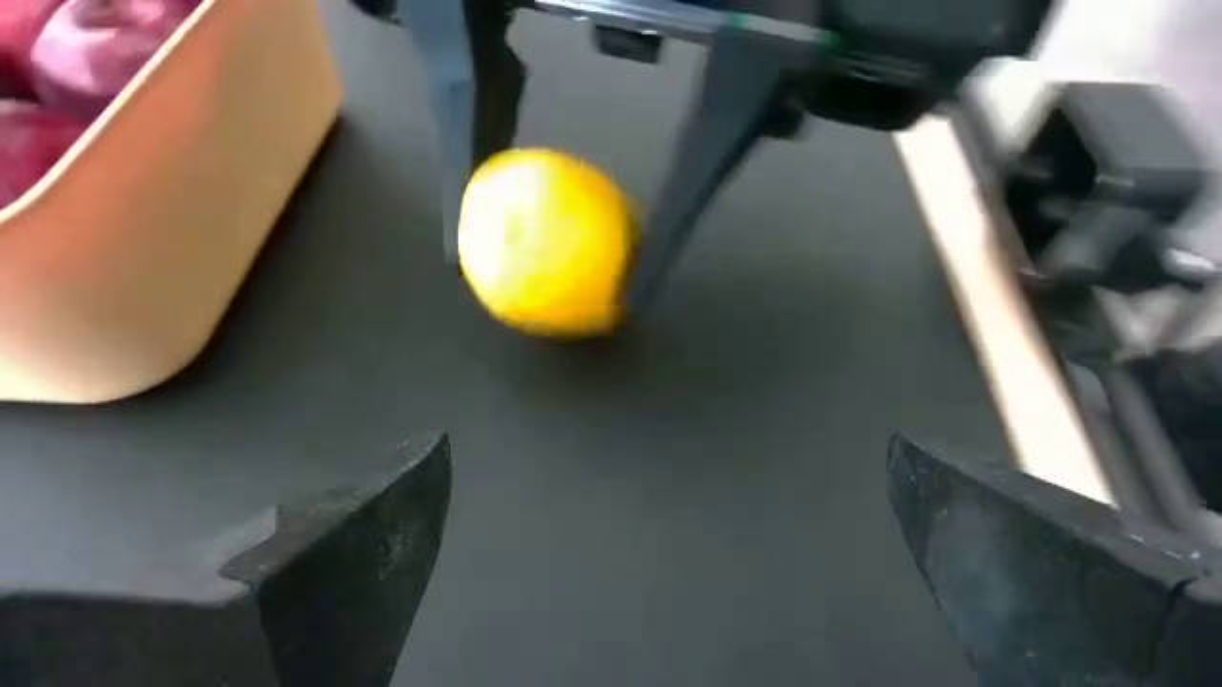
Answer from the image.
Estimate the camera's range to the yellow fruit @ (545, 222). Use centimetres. It's roughly 15.1 centimetres from the lens.
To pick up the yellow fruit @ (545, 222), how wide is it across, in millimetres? The yellow fruit @ (545, 222): about 45 millimetres.
